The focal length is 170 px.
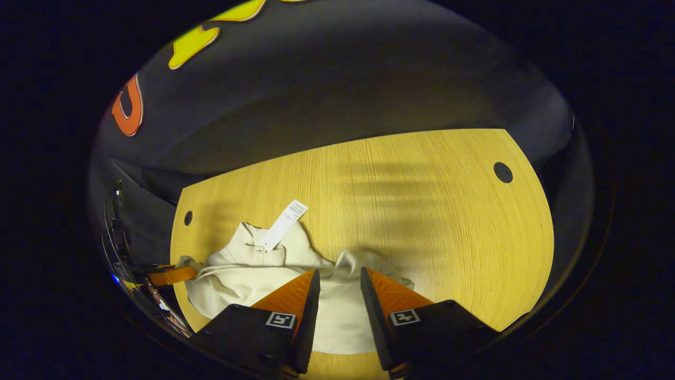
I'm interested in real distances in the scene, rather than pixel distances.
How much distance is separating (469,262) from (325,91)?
379mm

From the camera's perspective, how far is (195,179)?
1.315 ft

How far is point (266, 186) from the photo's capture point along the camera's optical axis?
0.359 metres

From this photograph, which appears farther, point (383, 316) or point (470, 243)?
point (470, 243)

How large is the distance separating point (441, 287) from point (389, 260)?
10.2cm

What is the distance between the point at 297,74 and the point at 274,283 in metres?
0.374

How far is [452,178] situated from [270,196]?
373 millimetres

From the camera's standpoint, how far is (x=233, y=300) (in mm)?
229

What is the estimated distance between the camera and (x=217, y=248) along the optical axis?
0.311 m

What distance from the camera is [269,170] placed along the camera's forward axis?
0.379m

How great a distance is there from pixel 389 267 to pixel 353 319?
0.354 feet

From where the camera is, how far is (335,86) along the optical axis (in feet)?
0.668

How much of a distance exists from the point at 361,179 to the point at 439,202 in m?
0.150

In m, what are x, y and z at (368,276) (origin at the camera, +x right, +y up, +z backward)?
(0.026, -0.080, -0.126)

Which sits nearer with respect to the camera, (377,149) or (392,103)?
(392,103)

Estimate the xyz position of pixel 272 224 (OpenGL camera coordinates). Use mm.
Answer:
(-127, -66, -305)

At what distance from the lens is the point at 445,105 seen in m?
0.228

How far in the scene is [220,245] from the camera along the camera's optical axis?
0.312m

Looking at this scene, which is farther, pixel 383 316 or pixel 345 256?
pixel 345 256

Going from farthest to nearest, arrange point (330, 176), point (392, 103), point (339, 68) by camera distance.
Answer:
point (330, 176) > point (392, 103) > point (339, 68)

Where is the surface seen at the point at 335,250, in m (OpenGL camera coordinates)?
(-0.005, -0.102, -0.255)

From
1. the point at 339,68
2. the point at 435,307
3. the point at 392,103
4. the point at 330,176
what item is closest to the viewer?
the point at 435,307

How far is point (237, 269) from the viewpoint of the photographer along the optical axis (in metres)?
0.261
